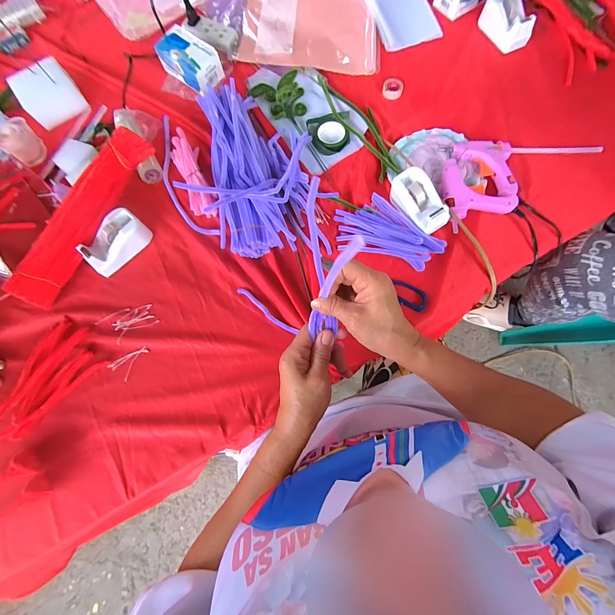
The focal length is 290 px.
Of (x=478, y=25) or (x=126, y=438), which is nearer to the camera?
(x=126, y=438)

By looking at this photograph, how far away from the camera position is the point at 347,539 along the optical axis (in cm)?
16.5

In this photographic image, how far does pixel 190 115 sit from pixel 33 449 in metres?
0.616

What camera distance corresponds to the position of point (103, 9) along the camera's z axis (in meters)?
0.640

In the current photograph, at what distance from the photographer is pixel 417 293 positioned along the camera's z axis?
1.477ft

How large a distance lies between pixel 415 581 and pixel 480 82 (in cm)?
76.1

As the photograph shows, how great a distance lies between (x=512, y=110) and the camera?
1.807ft

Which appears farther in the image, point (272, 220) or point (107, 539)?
point (107, 539)

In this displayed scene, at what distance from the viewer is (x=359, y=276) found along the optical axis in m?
0.277

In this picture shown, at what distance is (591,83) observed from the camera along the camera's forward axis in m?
0.562

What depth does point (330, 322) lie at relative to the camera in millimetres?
317

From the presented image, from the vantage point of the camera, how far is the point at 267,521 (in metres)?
0.209

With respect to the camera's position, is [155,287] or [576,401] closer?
[155,287]

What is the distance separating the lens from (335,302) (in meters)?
0.295

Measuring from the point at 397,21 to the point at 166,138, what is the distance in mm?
525

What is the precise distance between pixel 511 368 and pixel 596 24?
2.767ft

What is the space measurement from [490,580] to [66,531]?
50.6cm

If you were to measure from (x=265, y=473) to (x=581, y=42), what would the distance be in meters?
0.953

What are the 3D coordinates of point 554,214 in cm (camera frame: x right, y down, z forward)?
(42.3, -15.9, 49.8)

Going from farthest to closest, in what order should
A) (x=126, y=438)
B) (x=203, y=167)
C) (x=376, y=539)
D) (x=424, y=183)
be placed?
(x=203, y=167), (x=424, y=183), (x=126, y=438), (x=376, y=539)

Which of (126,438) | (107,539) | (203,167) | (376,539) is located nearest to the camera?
(376,539)

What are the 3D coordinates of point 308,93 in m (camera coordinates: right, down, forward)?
(0.003, -0.406, 0.551)

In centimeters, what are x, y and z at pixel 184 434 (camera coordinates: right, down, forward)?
(-17.5, 18.1, 41.4)
